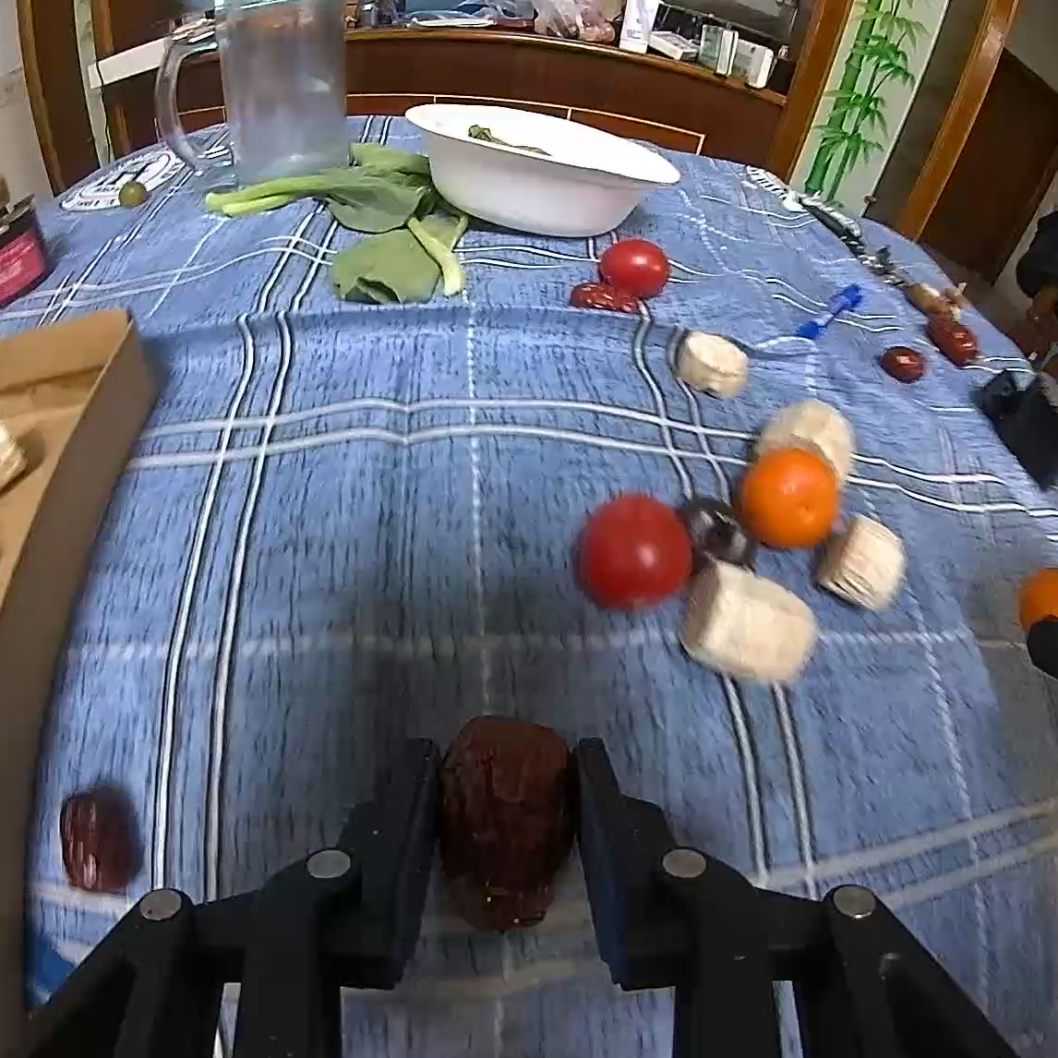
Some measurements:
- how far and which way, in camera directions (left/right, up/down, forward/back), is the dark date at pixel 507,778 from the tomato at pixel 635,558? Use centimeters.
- 3.1 cm left; 4.3 cm down; 3.6 cm back
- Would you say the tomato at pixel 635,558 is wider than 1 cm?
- yes
